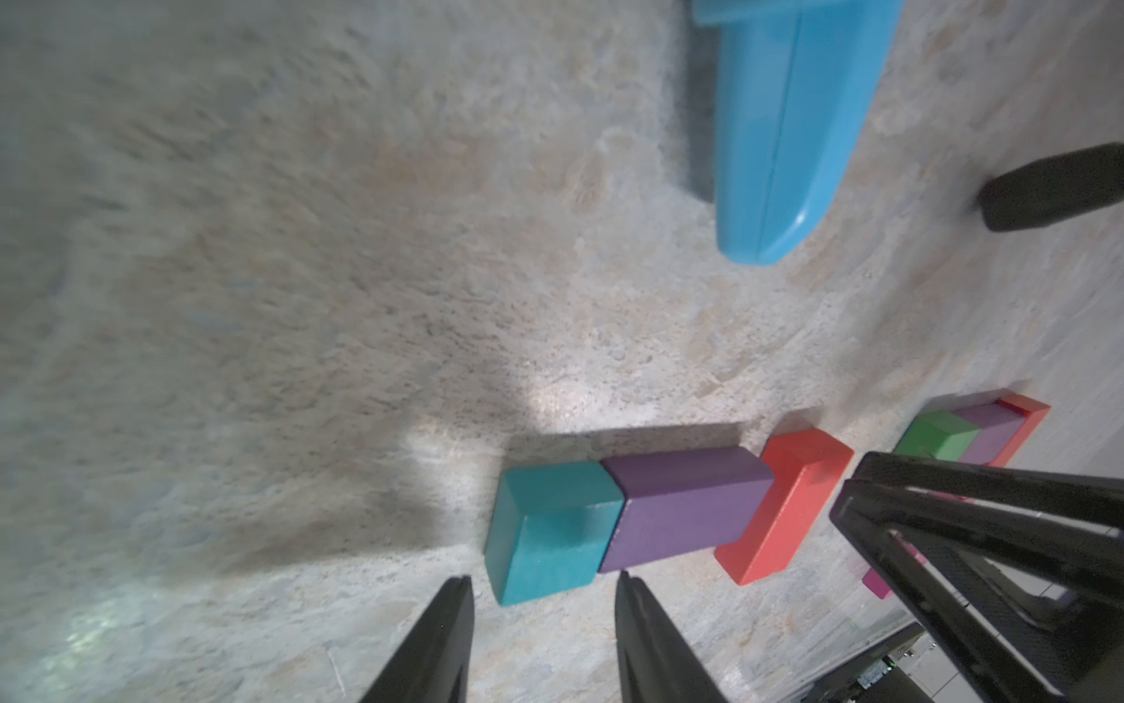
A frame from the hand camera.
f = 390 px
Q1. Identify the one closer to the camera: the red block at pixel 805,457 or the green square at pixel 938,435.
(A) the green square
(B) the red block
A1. B

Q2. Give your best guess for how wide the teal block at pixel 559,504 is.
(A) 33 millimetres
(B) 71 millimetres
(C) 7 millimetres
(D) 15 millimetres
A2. A

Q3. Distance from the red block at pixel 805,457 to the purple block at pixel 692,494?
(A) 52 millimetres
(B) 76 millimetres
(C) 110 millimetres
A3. A

